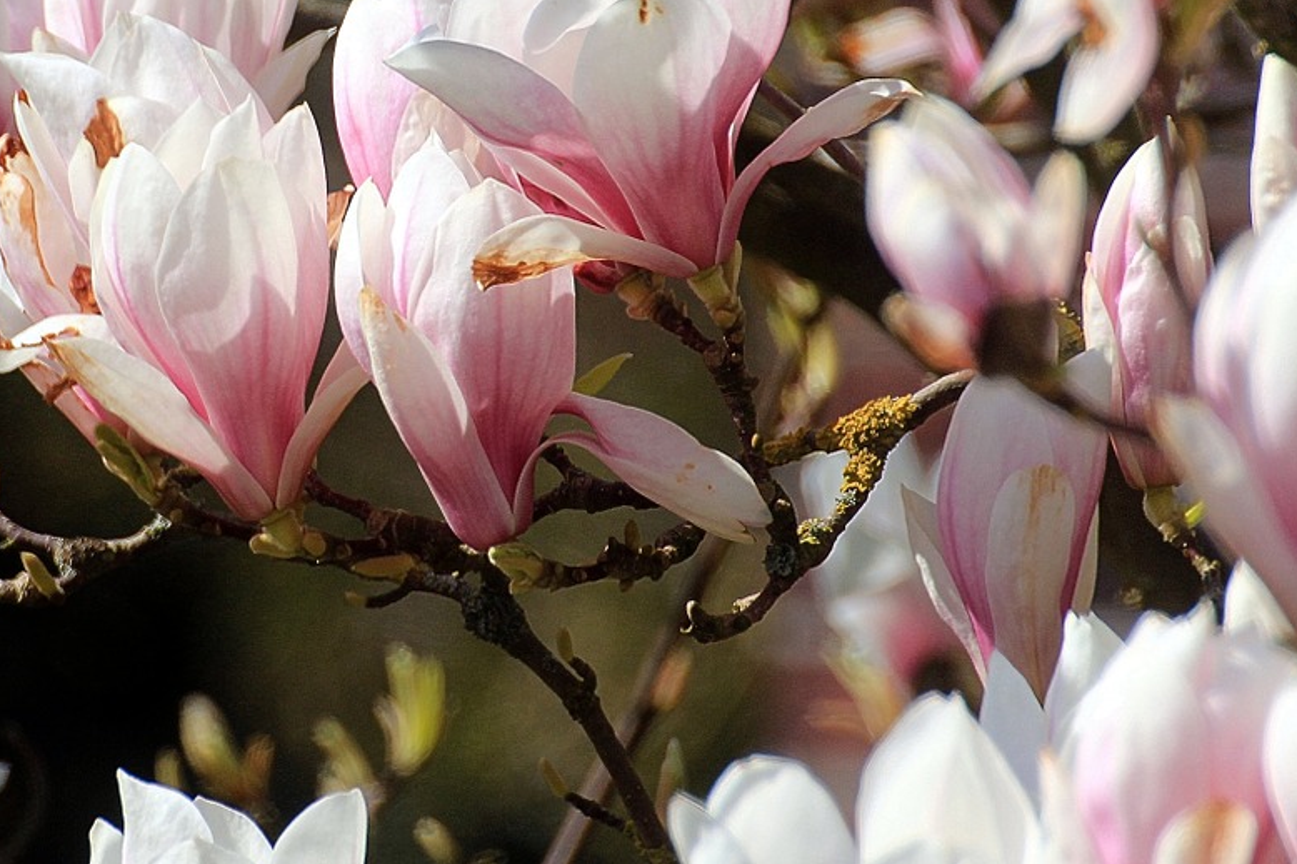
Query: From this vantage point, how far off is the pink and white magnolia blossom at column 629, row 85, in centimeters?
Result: Around 91.3 cm
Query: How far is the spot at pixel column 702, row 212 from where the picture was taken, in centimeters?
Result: Around 94.7 cm
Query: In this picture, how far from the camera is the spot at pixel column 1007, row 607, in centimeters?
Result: Around 96.1 cm
